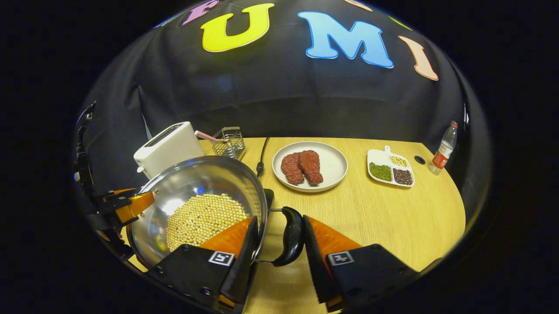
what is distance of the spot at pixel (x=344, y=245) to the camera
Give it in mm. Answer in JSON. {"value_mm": 78}
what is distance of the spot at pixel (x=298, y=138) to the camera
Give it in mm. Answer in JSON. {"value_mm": 535}
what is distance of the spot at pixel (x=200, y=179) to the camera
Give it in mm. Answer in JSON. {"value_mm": 247}
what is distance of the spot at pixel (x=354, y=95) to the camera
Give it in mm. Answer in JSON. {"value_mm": 414}
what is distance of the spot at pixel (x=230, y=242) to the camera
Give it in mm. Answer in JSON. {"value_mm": 88}
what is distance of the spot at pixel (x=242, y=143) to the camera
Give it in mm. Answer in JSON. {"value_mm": 462}
